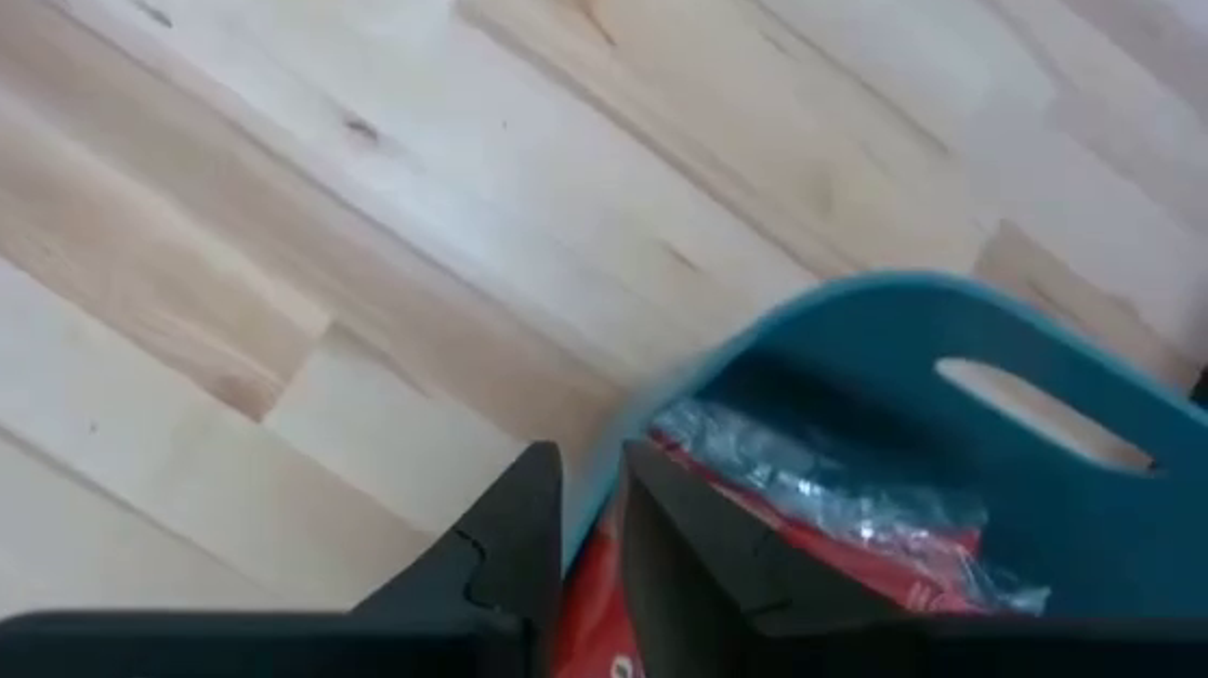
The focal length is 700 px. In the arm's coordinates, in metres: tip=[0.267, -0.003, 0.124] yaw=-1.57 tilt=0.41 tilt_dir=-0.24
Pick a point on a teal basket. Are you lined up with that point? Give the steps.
Teal basket: at (1051, 490)
Spot straight below the gripper: (509, 422)
Offset right in the image ≈ 0.148 m
Offset up in the image ≈ -0.016 m
Image right, in the arm's axes = (cos(yaw), sin(yaw)) = (cos(-1.57), sin(-1.57)) = (0.001, -1.000)
Image up, in the arm's axes = (-sin(yaw), cos(yaw)) = (1.000, 0.001)
Move = offset right × image right + offset up × image up = 0.148 × (0.001, -1.000) + (-0.016) × (1.000, 0.001) = (-0.016, -0.148) m
Target = tip + move = (0.267, -0.003) + (-0.016, -0.148) = (0.251, -0.151) m
Length of the move = √((-0.016)² + (-0.148)²) = 0.149 m
Lined up (within 0.02 m)? 0.149 ≥ 0.02, so no
